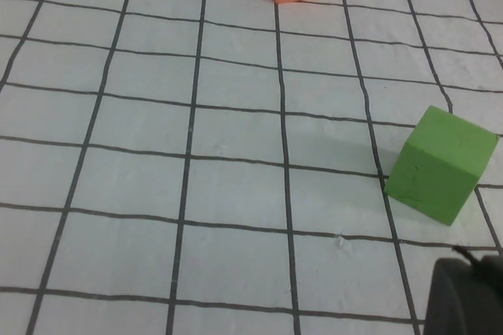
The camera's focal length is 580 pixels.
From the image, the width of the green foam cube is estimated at 1.3 inches.
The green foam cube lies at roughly 10.1 inches from the camera.
